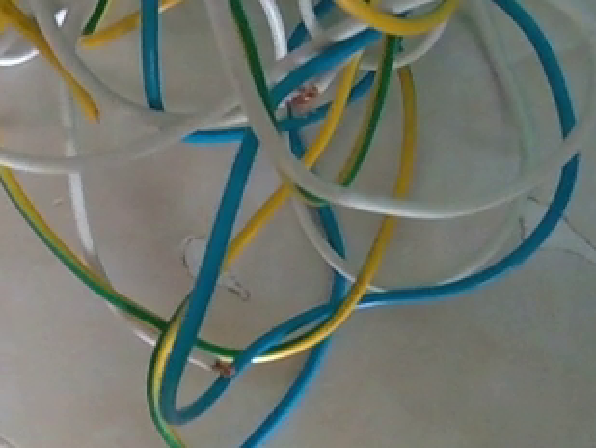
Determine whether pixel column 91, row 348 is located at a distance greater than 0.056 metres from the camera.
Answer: yes
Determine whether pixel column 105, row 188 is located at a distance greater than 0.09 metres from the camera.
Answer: yes
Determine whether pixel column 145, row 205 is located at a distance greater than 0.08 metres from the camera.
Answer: yes
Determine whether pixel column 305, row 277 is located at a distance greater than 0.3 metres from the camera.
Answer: no
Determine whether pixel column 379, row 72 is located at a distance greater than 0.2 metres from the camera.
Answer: no
